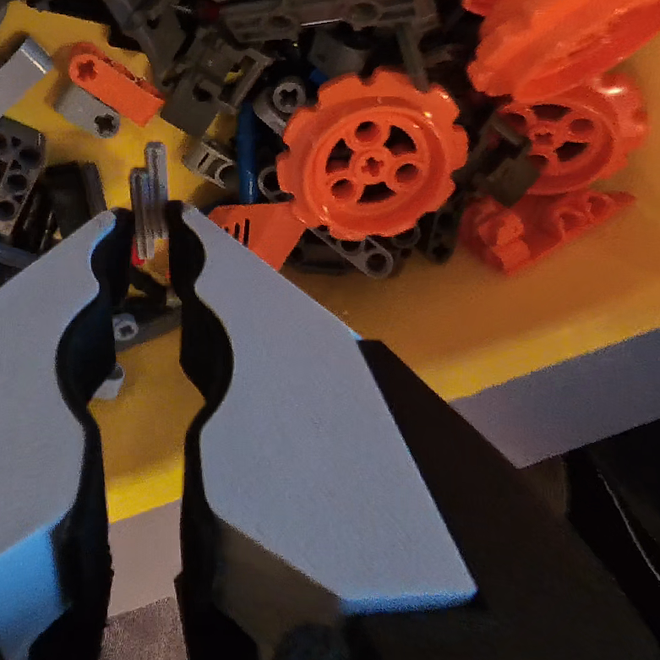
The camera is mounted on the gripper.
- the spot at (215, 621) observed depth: 20.5 centimeters
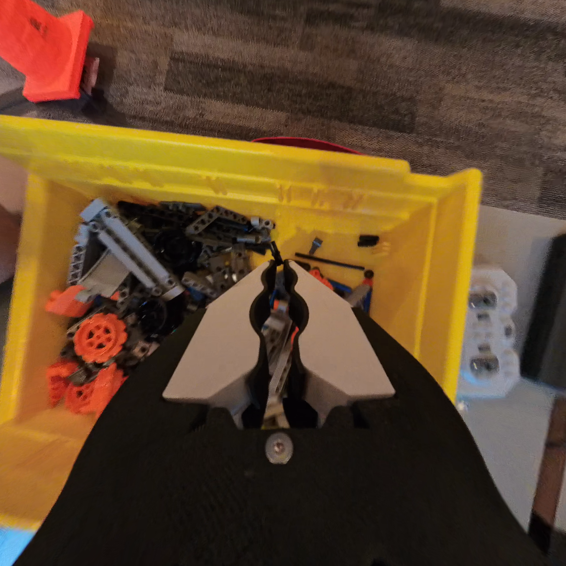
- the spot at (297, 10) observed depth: 93.3 centimeters
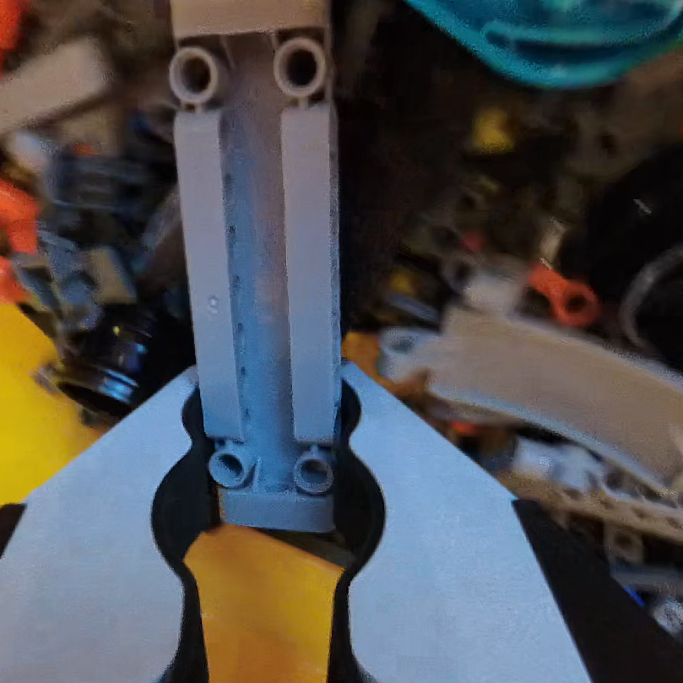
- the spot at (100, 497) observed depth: 9.1 centimeters
